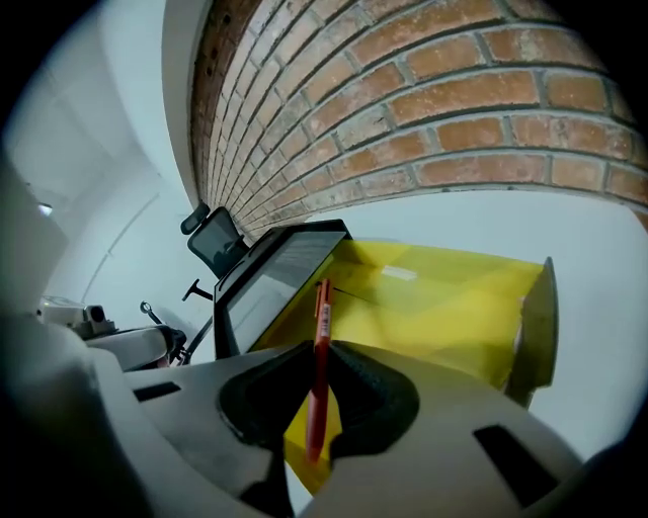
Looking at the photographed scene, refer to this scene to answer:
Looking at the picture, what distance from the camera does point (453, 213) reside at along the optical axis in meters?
0.187

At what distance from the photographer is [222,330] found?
0.572 feet

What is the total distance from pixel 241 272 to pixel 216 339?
0.134 m

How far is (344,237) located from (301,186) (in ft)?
1.150

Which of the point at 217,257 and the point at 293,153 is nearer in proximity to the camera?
the point at 293,153

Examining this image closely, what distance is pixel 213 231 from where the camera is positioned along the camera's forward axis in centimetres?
112.3

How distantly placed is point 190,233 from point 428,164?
161.0 centimetres

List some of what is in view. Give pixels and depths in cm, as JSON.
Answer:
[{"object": "orange-red pen", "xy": [321, 353], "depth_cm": 10.5}]

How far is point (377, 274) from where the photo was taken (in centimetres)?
18.2

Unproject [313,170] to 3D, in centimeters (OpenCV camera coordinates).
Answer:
(-3.0, -25.4, 37.4)

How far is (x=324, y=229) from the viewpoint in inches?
8.21

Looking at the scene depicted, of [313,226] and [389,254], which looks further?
[313,226]

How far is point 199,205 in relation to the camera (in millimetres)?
1003

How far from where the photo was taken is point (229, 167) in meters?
0.603

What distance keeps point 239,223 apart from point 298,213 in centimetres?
91.9

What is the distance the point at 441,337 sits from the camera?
10.2cm

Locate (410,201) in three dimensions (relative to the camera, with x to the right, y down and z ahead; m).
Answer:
(0.170, -0.124, 0.267)

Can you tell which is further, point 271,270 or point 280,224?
point 280,224
